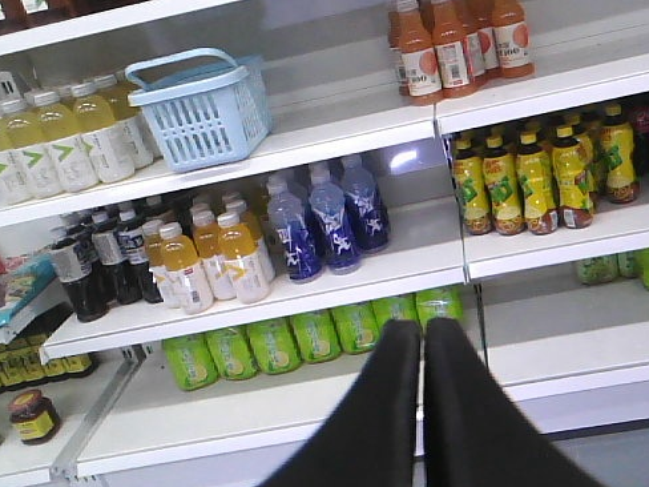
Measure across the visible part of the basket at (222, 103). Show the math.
Real size ≈ 23.7 cm
Opposite edges: (147, 119), (265, 94)
Apparent size = √((265 − 147)² + (119 − 94)²) = 121 px
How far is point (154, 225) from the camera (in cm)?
133.8
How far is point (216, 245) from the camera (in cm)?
131.2
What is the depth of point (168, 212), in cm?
138.4
